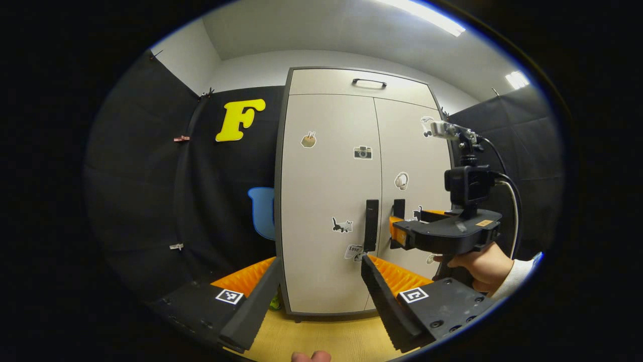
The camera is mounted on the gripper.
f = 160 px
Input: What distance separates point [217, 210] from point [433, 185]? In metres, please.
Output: 0.918
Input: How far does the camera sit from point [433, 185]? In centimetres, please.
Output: 39.4
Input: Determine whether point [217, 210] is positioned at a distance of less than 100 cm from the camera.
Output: Yes
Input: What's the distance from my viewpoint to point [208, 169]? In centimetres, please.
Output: 67.6
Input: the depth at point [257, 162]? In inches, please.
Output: 29.7
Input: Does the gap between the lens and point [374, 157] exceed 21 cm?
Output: Yes
